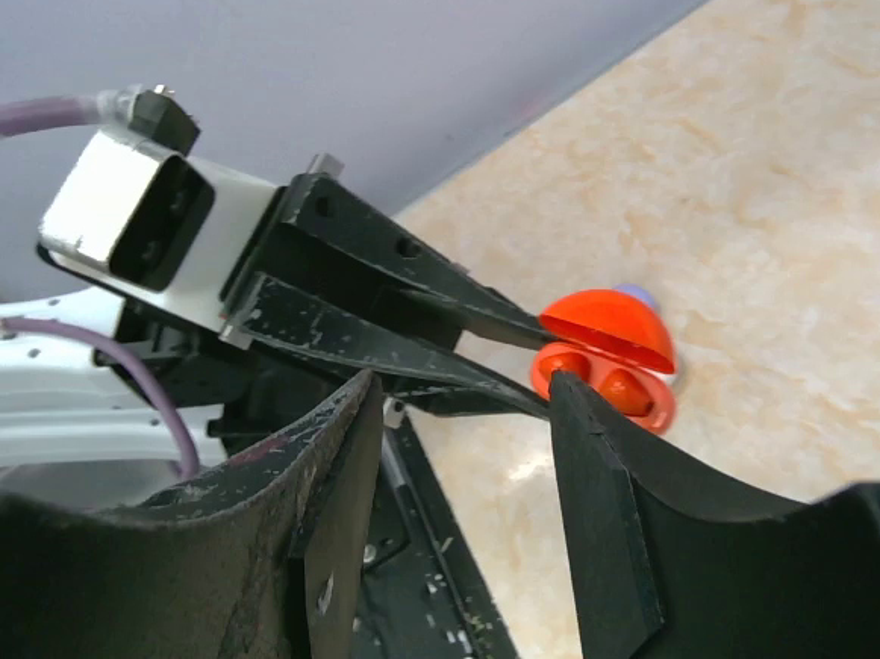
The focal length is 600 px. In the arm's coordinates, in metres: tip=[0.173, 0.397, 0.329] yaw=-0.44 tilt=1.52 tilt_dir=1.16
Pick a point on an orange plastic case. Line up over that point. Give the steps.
Orange plastic case: at (617, 340)
Spot straight below the gripper: (651, 598)
Gap right in the image ≈ 0.033 m (measured in the arm's xy plane; from this camera angle, the point appears left of the landing spot)
Gap up in the image ≈ 0.023 m
Image right, in the arm's axes = (cos(yaw), sin(yaw)) = (cos(-0.44), sin(-0.44)) = (0.905, -0.426)
Image up, in the arm's axes = (-sin(yaw), cos(yaw)) = (0.426, 0.905)
Move = gap right · image right + gap up · image up = 0.033 · (0.905, -0.426) + 0.023 · (0.426, 0.905) = (0.040, 0.007) m
Target = tip + move = (0.173, 0.397) + (0.040, 0.007) = (0.213, 0.404) m
Distance to move = √(0.040² + 0.007²) = 0.041 m
Lined up before the move (within 0.02 m)? 0.041 ≥ 0.02, so no
